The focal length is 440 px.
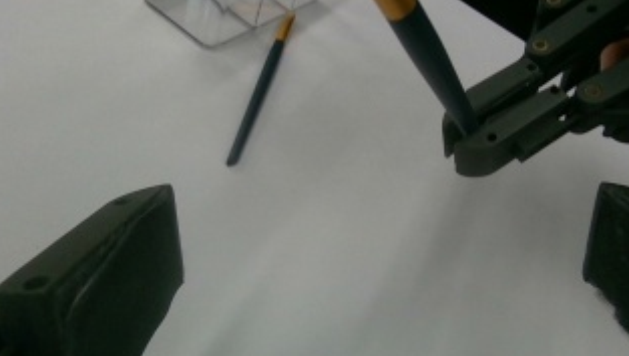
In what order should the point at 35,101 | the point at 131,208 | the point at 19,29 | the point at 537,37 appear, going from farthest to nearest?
the point at 19,29, the point at 35,101, the point at 537,37, the point at 131,208

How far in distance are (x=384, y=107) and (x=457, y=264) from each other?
0.12 meters

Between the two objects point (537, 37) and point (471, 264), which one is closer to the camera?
point (537, 37)

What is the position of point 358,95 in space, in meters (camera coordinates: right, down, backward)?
(0.030, -0.056, -0.295)

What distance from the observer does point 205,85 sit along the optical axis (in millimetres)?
254

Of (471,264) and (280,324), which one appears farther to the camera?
(471,264)

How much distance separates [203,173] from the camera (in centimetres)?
21.7

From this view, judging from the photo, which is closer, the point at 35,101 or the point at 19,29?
the point at 35,101

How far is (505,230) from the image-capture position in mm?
264

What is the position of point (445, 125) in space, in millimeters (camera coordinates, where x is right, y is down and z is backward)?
(47, -19, -154)

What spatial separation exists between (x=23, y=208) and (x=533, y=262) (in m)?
0.26

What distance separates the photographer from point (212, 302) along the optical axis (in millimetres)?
181

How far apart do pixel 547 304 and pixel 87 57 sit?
28.7 centimetres

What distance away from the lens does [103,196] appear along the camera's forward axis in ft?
0.63

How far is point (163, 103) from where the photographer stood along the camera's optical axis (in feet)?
0.77

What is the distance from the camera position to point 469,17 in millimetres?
429

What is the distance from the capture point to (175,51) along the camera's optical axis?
0.26 m

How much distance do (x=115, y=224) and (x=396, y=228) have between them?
18.1cm

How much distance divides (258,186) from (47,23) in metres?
0.15

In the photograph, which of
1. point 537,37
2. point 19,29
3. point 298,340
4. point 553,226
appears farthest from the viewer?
point 553,226

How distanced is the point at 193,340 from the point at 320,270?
0.06 meters

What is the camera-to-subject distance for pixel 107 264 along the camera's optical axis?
68 mm

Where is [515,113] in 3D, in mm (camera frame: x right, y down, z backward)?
(67, -21, -141)
